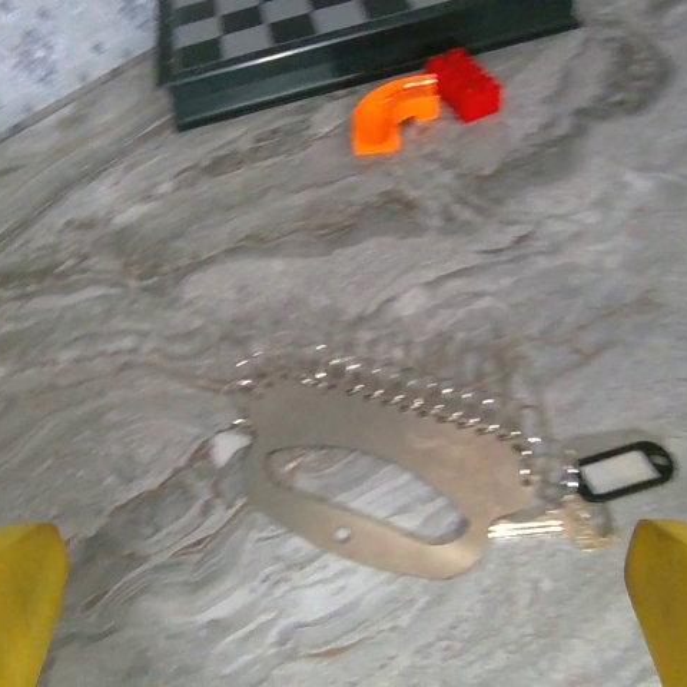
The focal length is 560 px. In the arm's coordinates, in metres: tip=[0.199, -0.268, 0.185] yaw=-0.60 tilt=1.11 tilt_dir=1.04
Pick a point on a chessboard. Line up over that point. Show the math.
Chessboard: at (236, 57)
Going straight down, the gripper lands at: (401, 682)
Gap right in the picture ≈ -0.098 m
Gap up in the picture ≈ 0.426 m
Picture right, in the arm's axes = (cos(yaw), sin(yaw)) = (cos(-0.60), sin(-0.60)) = (0.825, -0.565)
Picture up, in the arm's axes = (-sin(yaw), cos(yaw)) = (0.565, 0.825)
Move = gap right * picture right + gap up * picture up = -0.098 * (0.825, -0.565) + 0.426 * (0.565, 0.825) = (0.160, 0.407) m
New position = tip + move = (0.199, -0.268) + (0.160, 0.407) = (0.359, 0.139) m
Length of the move = sqrt(0.160^2 + 0.407^2) = 0.437 m
Already lined up (within 0.02 m)? 0.437 >= 0.02, so no
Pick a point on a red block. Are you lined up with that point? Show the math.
Red block: at (468, 89)
Going straight down, the gripper lands at: (401, 682)
Gap right in the picture ≈ 0.077 m
Gap up in the picture ≈ 0.370 m
Picture right, in the arm's axes = (cos(yaw), sin(yaw)) = (cos(-0.60), sin(-0.60)) = (0.825, -0.565)
Picture up, in the arm's axes = (-sin(yaw), cos(yaw)) = (0.565, 0.825)
Move = gap right * picture right + gap up * picture up = 0.077 * (0.825, -0.565) + 0.370 * (0.565, 0.825) = (0.273, 0.262) m
New position = tip + move = (0.199, -0.268) + (0.273, 0.262) = (0.472, -0.006) m
Length of the move = sqrt(0.273^2 + 0.262^2) = 0.378 m
Lined up (within 0.02 m)? 0.378 >= 0.02, so no
